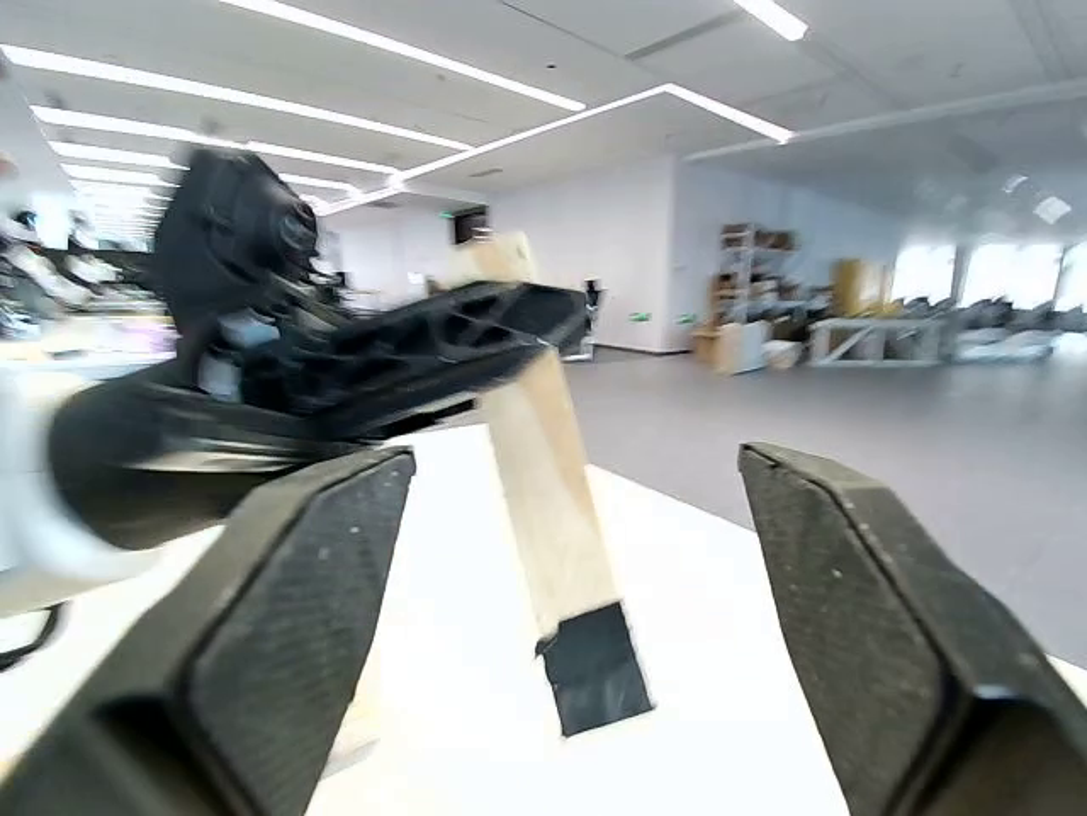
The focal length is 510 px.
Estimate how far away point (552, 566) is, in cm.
15.0
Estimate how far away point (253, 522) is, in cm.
6.5
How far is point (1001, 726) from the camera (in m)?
0.049
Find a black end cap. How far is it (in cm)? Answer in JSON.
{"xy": [591, 668], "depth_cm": 14.6}
